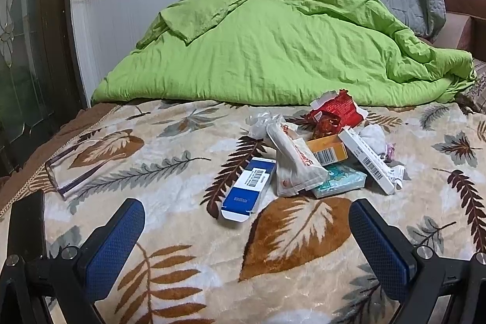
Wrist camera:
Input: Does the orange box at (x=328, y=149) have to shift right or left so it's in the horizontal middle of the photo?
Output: left
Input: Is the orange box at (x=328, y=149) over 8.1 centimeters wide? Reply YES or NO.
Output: NO
